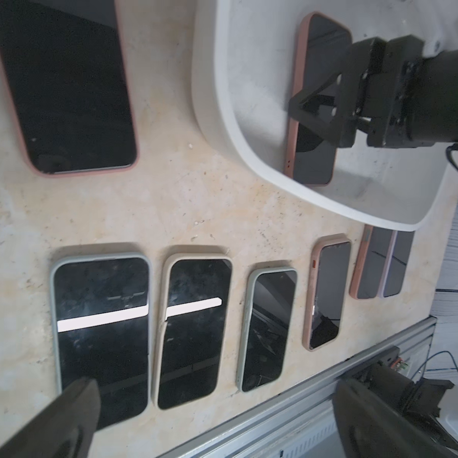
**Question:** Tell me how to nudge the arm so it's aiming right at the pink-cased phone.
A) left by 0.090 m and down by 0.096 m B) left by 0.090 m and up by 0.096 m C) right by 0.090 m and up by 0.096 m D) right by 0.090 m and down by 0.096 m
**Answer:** B

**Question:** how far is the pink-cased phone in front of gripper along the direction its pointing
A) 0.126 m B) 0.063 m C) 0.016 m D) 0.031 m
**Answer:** A

